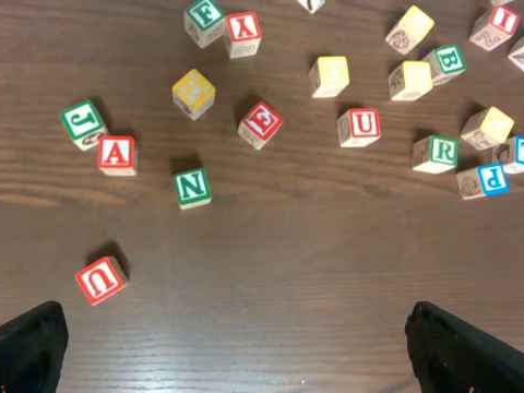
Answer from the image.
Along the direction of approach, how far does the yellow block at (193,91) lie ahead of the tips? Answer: 270 millimeters
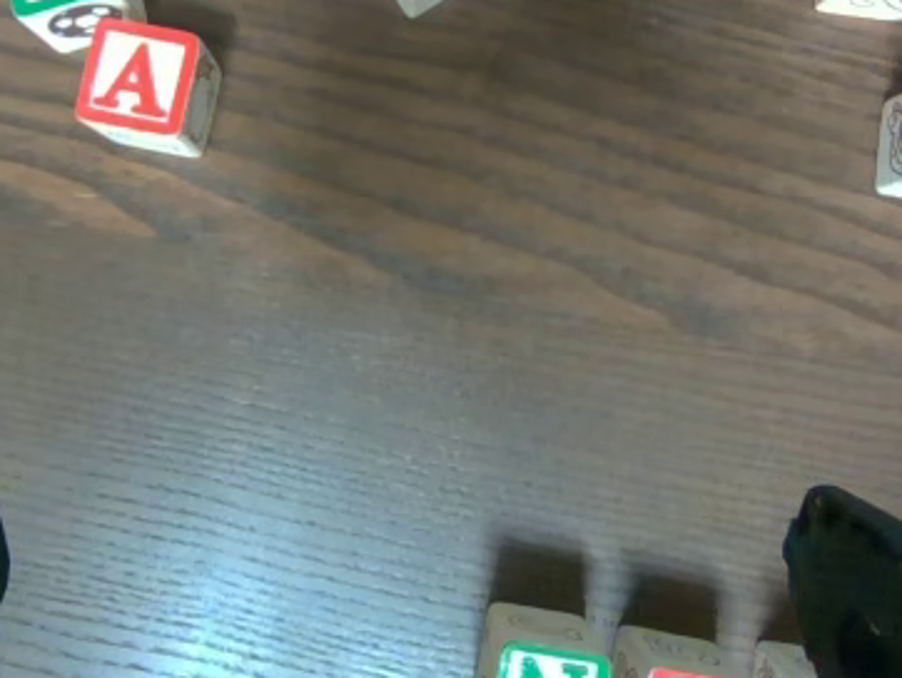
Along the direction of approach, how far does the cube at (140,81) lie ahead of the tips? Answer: 149 millimeters
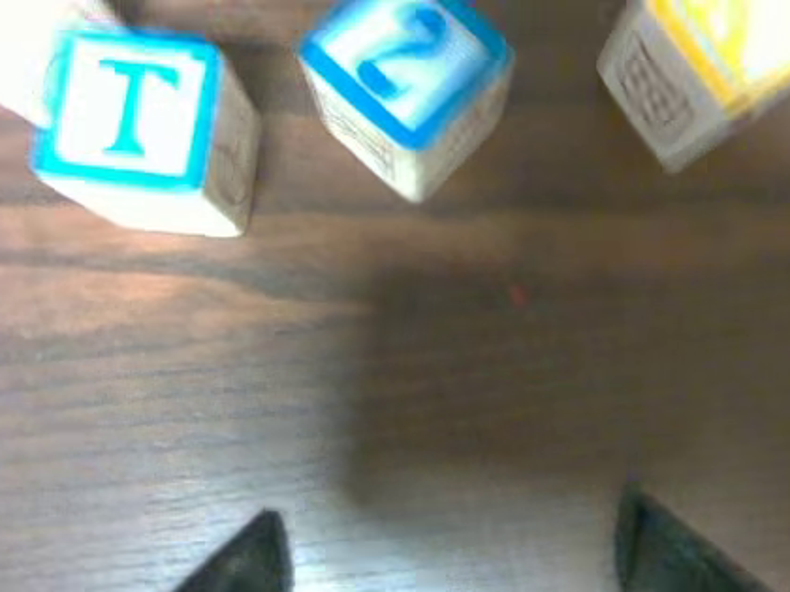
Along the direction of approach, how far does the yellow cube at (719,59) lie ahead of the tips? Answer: 57 millimeters
